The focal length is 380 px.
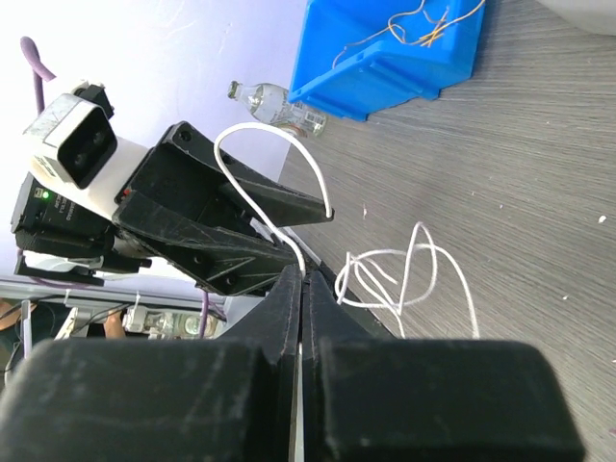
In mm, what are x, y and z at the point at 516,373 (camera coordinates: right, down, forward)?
(18, 13, 33)

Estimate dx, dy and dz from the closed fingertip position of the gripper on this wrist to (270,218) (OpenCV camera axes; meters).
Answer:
(-0.025, -0.027, 0.126)

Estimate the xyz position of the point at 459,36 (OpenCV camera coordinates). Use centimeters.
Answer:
(14.3, -18.5, 35.5)

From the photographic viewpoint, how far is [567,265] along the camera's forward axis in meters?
0.28

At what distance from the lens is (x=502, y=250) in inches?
12.79

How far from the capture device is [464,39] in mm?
360

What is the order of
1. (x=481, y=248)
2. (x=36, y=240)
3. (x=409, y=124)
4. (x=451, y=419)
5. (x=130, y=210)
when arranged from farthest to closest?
(x=409, y=124)
(x=481, y=248)
(x=36, y=240)
(x=130, y=210)
(x=451, y=419)

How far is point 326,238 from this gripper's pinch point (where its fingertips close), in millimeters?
424

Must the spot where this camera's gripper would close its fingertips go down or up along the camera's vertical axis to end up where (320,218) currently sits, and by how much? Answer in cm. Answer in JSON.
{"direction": "up", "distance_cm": 2.6}

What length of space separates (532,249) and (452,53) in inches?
7.68

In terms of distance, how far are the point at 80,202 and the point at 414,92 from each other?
352 millimetres

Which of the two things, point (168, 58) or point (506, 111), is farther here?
point (168, 58)

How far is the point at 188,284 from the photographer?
0.87 meters

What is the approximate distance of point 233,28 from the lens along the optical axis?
70.6 centimetres

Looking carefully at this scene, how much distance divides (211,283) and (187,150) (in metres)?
0.09

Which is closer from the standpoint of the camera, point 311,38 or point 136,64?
point 311,38

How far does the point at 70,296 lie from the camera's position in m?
0.76

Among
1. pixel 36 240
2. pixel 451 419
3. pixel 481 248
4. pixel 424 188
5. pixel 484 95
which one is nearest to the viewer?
pixel 451 419

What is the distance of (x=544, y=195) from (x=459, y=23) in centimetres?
18.2

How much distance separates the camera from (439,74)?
0.39 m

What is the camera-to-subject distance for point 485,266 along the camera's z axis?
337mm

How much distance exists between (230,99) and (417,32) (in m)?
0.41

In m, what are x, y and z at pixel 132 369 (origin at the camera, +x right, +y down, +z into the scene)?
(-0.016, 0.012, 0.033)

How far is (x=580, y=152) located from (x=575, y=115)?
32 millimetres

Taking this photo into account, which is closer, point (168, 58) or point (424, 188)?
point (424, 188)

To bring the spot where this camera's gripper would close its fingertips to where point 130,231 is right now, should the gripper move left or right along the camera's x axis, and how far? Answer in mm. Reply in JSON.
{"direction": "left", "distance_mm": 105}

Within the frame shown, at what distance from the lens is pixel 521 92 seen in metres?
0.34
